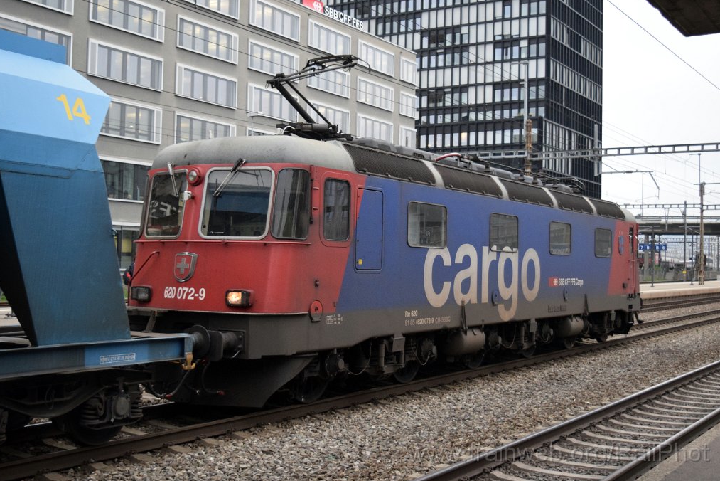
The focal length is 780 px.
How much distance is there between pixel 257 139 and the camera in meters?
9.43

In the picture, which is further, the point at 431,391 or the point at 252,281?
the point at 431,391

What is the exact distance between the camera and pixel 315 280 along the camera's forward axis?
9266 mm

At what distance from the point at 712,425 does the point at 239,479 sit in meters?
5.82

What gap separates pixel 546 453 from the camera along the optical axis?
26.1 feet

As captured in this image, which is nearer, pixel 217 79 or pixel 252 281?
pixel 252 281

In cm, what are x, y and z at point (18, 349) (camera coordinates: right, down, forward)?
(-251, 80, 569)

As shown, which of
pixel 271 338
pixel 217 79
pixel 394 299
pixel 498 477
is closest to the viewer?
pixel 498 477

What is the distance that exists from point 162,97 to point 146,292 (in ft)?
105

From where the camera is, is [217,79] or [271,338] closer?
[271,338]

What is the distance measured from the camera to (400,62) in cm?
5670

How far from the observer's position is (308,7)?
48444 mm

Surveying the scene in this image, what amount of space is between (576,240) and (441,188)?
5661 mm

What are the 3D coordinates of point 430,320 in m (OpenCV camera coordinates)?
(1.04, 1.18, 11.43)

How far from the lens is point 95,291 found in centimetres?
649

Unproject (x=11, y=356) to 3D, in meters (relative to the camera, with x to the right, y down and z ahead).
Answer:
(-2.56, 0.85, 5.70)

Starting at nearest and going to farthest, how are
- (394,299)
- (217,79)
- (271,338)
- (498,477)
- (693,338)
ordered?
(498,477) → (271,338) → (394,299) → (693,338) → (217,79)

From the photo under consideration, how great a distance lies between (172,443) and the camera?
25.4 feet

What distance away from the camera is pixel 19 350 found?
5.72m

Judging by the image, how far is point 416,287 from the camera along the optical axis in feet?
36.4

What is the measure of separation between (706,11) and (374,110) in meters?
46.2

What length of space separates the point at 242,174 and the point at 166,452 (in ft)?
11.0

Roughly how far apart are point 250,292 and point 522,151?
26277mm
